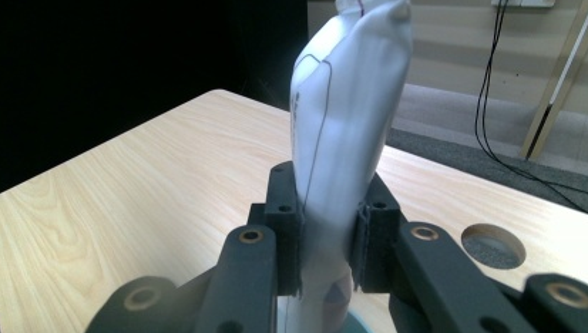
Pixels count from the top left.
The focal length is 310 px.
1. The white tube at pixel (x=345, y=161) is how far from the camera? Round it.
about 3 inches
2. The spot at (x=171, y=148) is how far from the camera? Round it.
about 19 inches
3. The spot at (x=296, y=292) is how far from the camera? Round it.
about 3 inches
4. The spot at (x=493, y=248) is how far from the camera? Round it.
about 12 inches
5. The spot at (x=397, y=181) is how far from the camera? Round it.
about 14 inches
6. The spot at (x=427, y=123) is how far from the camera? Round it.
about 61 inches
